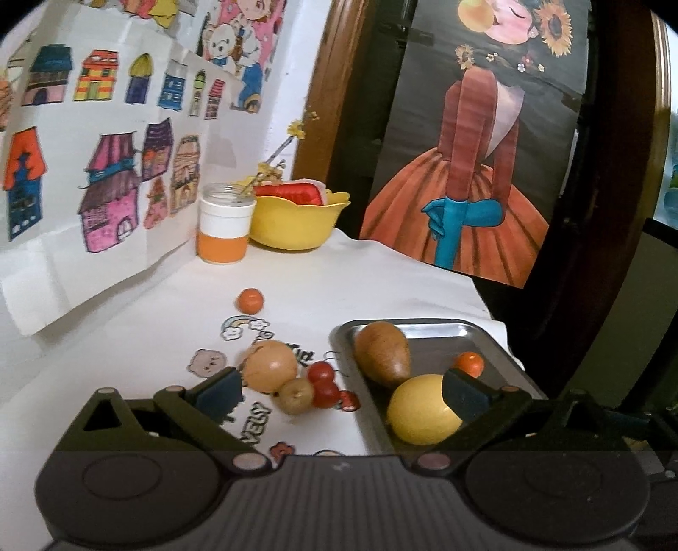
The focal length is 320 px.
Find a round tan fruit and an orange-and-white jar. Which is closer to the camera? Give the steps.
Round tan fruit: pixel (271, 366), depth ≈ 24.0 cm
Orange-and-white jar: pixel (223, 231), depth ≈ 41.5 cm
Depths: 24.0 < 41.5
Answer: round tan fruit
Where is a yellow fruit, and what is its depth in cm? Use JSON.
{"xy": [423, 409], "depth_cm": 21.2}
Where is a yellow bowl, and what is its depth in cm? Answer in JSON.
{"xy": [296, 223], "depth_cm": 48.6}
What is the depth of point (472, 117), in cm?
73.8
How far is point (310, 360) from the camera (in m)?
0.303
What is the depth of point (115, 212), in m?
0.240
